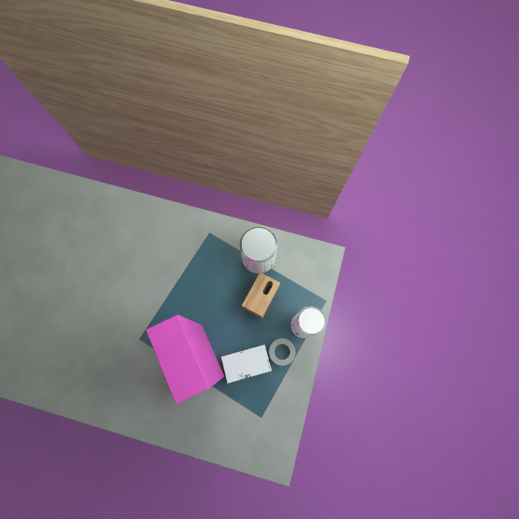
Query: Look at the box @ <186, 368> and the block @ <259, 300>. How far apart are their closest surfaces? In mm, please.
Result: Approx. 94 millimeters
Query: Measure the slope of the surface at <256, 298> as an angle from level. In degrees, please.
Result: Approx. 0 deg
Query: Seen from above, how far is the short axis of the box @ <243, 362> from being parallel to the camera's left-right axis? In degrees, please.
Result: Approx. 75 deg
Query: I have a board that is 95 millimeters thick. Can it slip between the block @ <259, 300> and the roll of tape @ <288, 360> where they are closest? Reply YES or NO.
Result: NO
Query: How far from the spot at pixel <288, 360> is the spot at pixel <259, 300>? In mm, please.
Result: Approx. 135 millimeters
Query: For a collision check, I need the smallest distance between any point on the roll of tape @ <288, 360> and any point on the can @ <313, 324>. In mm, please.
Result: Approx. 18 millimeters
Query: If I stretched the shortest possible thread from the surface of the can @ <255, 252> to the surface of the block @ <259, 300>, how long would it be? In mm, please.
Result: Approx. 7 millimeters
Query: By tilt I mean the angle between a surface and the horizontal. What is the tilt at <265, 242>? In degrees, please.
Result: Approx. 0 deg
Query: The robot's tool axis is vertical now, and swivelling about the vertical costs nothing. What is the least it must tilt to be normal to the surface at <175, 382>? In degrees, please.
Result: Approx. 0 deg
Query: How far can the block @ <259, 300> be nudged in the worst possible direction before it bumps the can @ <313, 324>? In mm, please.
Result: Approx. 57 millimeters
